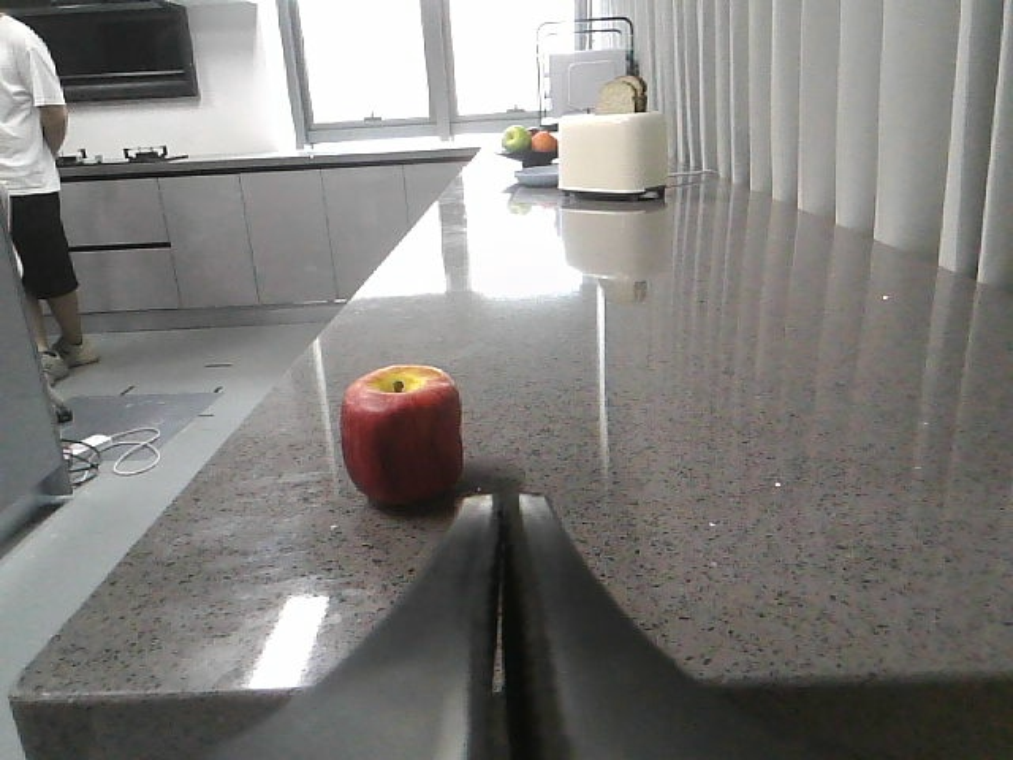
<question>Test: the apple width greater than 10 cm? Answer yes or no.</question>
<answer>No</answer>
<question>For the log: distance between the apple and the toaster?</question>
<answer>~134.6 cm</answer>
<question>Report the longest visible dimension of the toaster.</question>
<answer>~23.2 cm</answer>
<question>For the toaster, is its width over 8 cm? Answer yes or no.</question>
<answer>Yes</answer>
